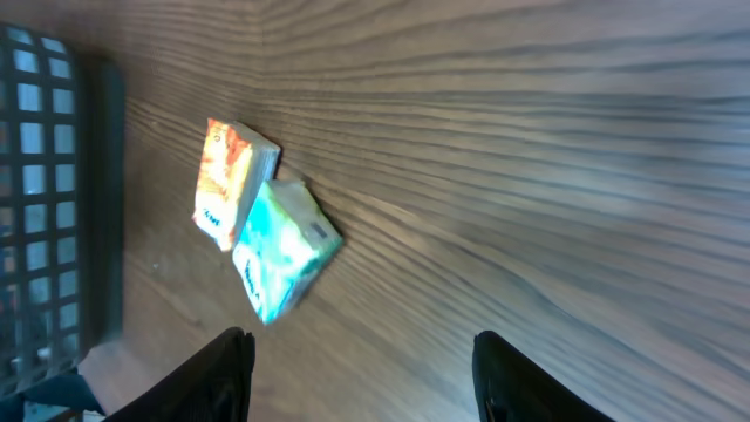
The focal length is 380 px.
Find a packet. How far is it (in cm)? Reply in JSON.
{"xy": [290, 239], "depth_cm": 19.8}
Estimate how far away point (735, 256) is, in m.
0.123
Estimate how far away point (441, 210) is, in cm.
18.4
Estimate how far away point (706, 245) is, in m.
0.127
